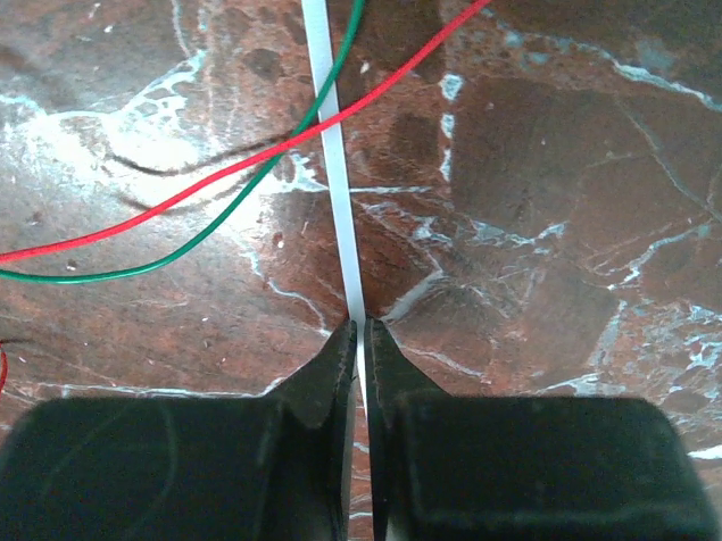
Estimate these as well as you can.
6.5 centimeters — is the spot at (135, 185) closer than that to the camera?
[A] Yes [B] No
[B] No
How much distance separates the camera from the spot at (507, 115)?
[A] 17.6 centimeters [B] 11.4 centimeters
[B] 11.4 centimeters
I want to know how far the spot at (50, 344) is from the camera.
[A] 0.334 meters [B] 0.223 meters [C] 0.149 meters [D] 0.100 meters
[C] 0.149 meters
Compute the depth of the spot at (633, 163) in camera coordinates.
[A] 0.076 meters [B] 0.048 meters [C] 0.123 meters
[C] 0.123 meters
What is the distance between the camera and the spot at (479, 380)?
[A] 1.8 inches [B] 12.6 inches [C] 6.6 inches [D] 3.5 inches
[C] 6.6 inches
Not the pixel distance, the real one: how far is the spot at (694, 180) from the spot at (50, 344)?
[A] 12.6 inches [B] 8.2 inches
[B] 8.2 inches
